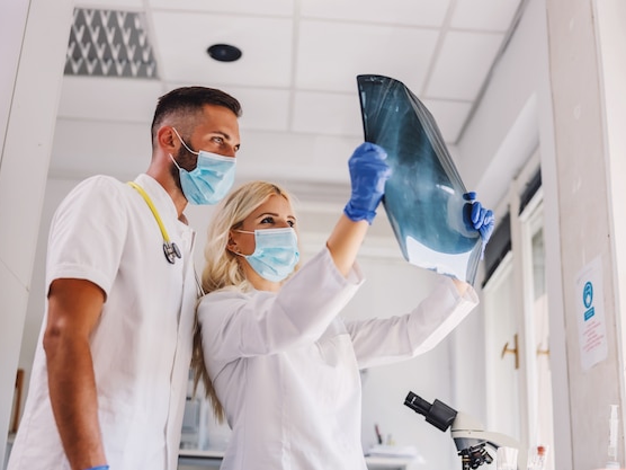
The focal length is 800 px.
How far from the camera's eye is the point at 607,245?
227 centimetres

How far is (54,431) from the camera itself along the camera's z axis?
144 cm

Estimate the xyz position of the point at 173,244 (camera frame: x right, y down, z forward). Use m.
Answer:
(-0.30, 0.02, 1.74)

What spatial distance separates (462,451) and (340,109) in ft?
9.03

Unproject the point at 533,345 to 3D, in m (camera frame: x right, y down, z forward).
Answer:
(1.00, 0.50, 3.65)

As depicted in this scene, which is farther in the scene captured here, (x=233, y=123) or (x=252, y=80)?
(x=252, y=80)

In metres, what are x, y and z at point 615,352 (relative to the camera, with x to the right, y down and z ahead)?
(0.83, 0.32, 2.19)

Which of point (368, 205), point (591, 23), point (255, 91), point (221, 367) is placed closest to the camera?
point (368, 205)

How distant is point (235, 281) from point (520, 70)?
79.8 inches

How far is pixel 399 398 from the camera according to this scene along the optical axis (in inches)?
177

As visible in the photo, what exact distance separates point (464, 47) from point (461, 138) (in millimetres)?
923

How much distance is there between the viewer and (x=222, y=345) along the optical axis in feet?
5.49

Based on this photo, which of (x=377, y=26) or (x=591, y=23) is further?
(x=377, y=26)

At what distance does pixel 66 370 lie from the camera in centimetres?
142

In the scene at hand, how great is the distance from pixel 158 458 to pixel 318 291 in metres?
0.51

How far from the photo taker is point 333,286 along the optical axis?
139 centimetres

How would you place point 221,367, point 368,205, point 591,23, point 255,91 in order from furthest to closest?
point 255,91 > point 591,23 > point 221,367 > point 368,205

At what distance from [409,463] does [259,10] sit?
87.5 inches

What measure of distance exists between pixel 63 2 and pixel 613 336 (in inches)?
70.9

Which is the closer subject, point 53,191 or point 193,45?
point 193,45

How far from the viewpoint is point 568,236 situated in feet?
8.71

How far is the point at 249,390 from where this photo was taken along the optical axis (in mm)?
1727

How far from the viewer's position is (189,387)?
4274 mm
